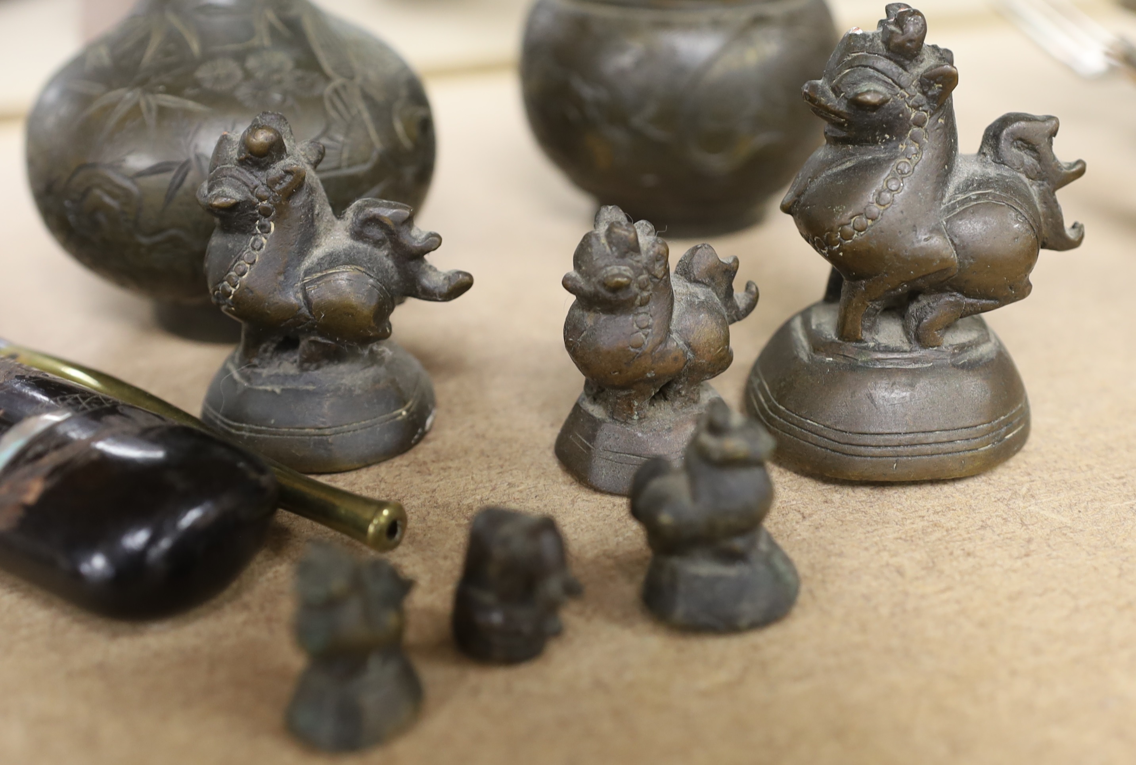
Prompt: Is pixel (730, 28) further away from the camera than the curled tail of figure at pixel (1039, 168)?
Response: Yes.

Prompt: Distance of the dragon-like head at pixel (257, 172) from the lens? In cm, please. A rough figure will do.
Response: 37cm.

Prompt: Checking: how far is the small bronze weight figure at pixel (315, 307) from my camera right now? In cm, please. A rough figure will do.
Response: 38cm.

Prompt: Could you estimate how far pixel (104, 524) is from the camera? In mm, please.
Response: 335mm.

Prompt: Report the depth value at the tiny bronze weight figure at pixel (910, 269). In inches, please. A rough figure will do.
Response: 15in.

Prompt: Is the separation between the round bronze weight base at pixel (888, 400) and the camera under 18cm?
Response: No.

